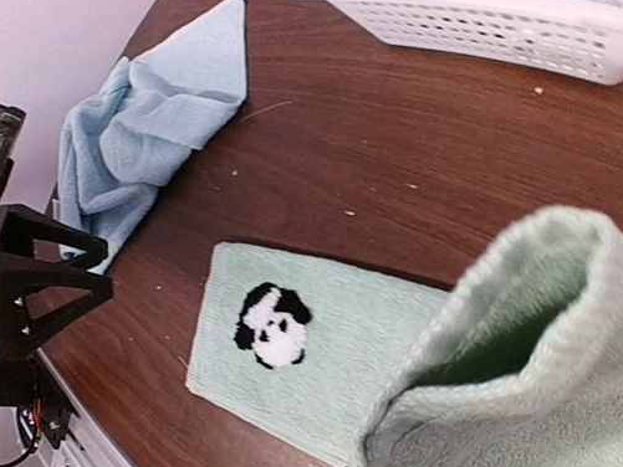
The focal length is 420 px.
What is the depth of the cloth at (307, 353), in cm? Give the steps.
Real size: about 12.7 cm
Edges: (283, 439), (333, 262)
Size in the image = sqrt((333 - 283)^2 + (439 - 262)^2) = 184 px
Distance from the camera = focal length * real size / size in the image = 420 * 12.7 / 184 = 29.0 cm
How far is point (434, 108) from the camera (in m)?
0.286
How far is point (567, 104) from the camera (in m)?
0.246
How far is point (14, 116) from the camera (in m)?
0.171
